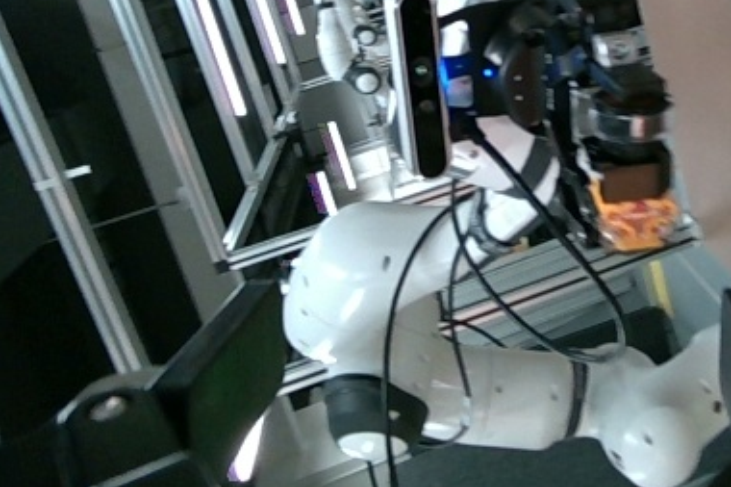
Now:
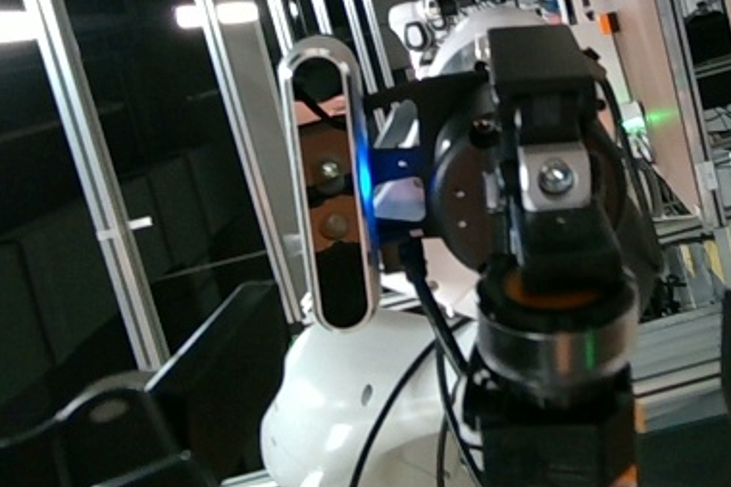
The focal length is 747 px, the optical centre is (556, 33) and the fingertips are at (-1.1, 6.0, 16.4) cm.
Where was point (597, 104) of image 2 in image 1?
[633, 10]
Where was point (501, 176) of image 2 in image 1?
[581, 52]
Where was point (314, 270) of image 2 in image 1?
[408, 142]
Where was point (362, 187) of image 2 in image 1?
[442, 82]
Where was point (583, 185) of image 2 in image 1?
[633, 52]
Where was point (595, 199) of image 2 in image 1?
[639, 58]
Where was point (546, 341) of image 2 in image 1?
[631, 121]
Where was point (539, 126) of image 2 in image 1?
[603, 22]
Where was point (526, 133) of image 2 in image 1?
[597, 27]
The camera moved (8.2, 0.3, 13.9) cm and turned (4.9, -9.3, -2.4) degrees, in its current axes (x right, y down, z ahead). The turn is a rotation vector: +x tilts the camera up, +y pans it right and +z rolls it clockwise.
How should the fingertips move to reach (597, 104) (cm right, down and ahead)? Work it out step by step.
Match in image 1: (633, 10)
Lens distortion: small
Without the rotation = (633, 10) rotated by (-4.9, 9.3, 2.4) degrees = (759, 80)
Disparity in x = 759 - 597 = 162 px
Pixels from centre = 759 - 556 = 203 px
Depth = (focal length * move right - pixels from centre * move ahead) / disparity = (747 * 8.2 - 203 * 13.9) / 162 = (6125.4 - 2821.7) / 162 = 3303.7 / 162 = 20.4 cm
Right of the camera = (x - centre x) * depth / focal length = (597 - 556) * 20.4 / 747 = 1.1 cm
Down from the camera = (y - centre y) * depth / focal length = (104 - 33) * 20.4 / 747 = 1.9 cm
From the fingertips = (right, down, depth) - fingertips = (1.1, 1.9, 20.4) - (-1.1, 6.0, 16.4) = (2.2, -4.1, 4.0) cm
If I closed now, would that point be between the fingertips? no
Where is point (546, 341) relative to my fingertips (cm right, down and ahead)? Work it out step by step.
Match in image 1: (631, 121)
Lens distortion: small
Without the rotation = (631, 121) rotated by (-4.9, 9.3, 2.4) degrees = (753, 196)
Disparity in x = 753 - 546 = 207 px
Pixels from centre = 753 - 556 = 197 px
Depth = (focal length * move right - pixels from centre * move ahead) / disparity = (747 * 8.2 - 197 * 13.9) / 207 = (6125.4 - 2738.3) / 207 = 3387.1 / 207 = 16.4 cm
Right of the camera = (x - centre x) * depth / focal length = (546 - 556) * 16.4 / 747 = -0.2 cm
Down from the camera = (y - centre y) * depth / focal length = (341 - 33) * 16.4 / 747 = 6.8 cm
From the fingertips = (right, down, depth) - fingertips = (-0.2, 6.8, 16.4) - (-1.1, 6.0, 16.4) = (0.9, 0.8, 0.0) cm
If I closed now, would that point be between the fingertips? yes
